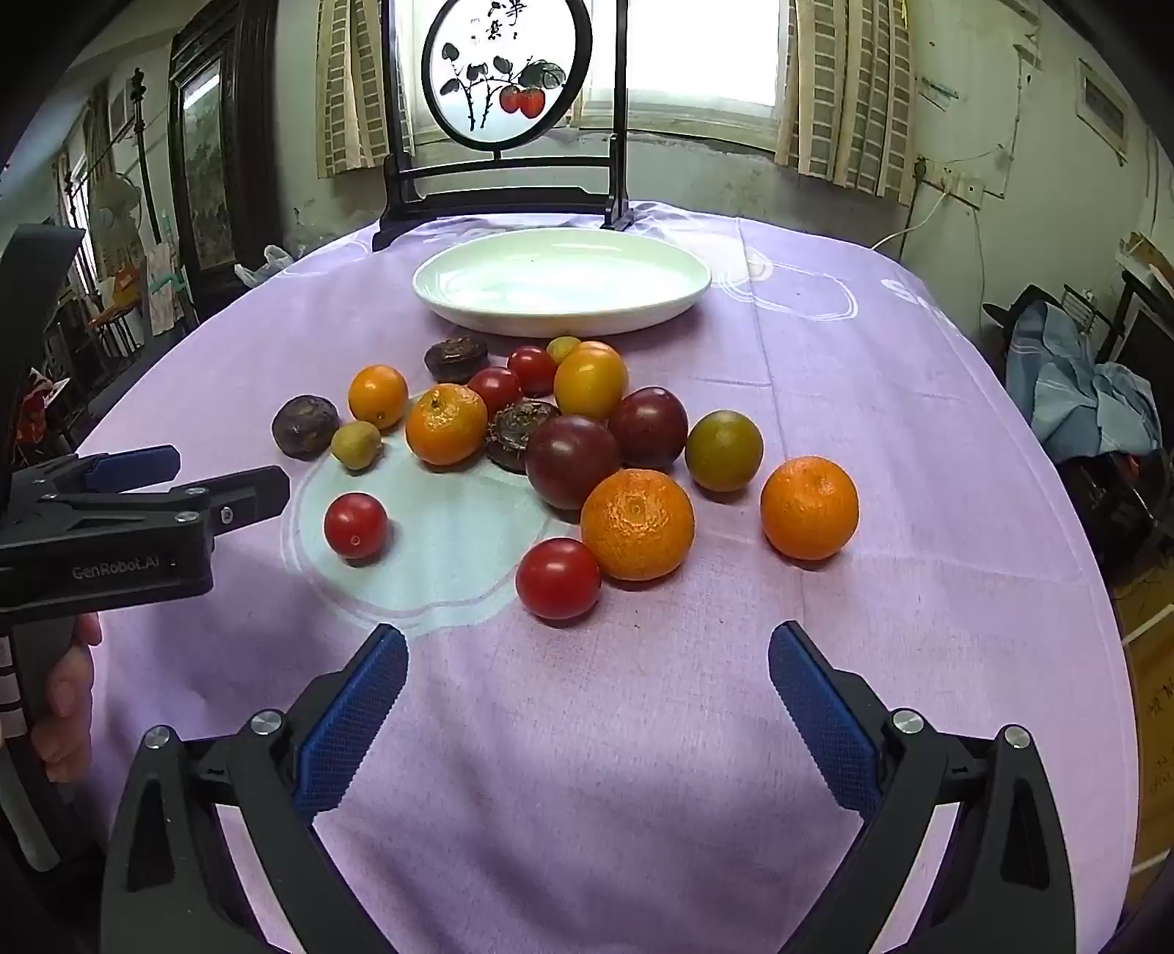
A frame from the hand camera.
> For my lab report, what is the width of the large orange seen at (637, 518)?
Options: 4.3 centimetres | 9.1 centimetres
4.3 centimetres
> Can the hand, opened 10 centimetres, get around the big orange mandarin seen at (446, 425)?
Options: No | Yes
Yes
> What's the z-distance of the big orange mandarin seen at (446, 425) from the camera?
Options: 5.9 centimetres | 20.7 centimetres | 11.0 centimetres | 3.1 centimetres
20.7 centimetres
